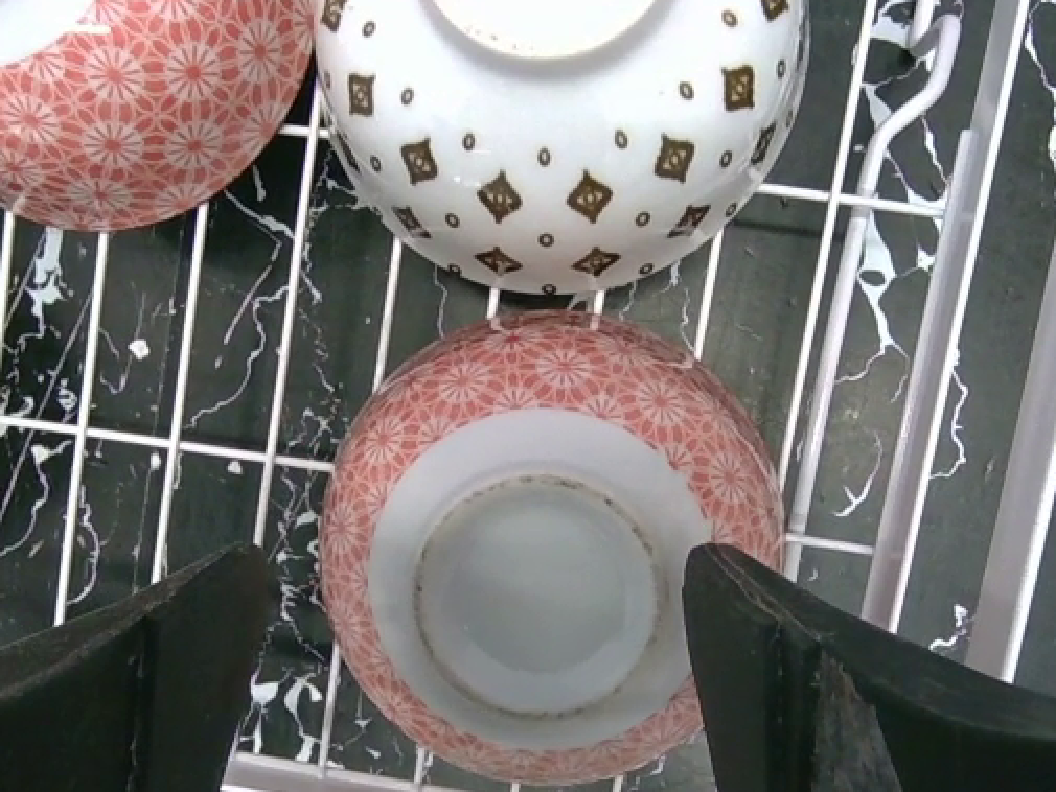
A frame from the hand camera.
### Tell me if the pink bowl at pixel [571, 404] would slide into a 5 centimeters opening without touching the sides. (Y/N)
N

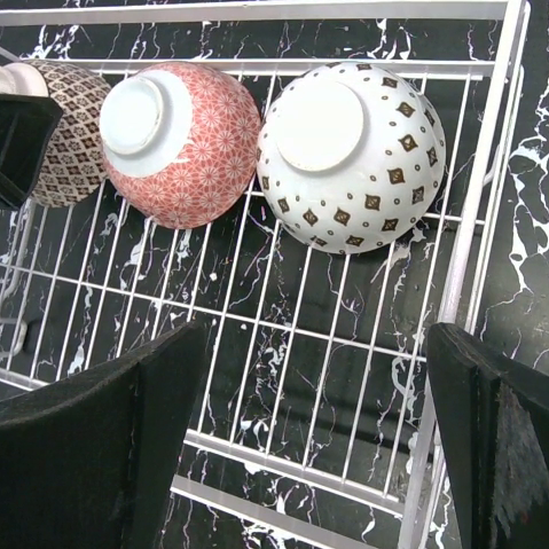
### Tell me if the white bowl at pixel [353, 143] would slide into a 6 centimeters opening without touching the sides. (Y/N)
N

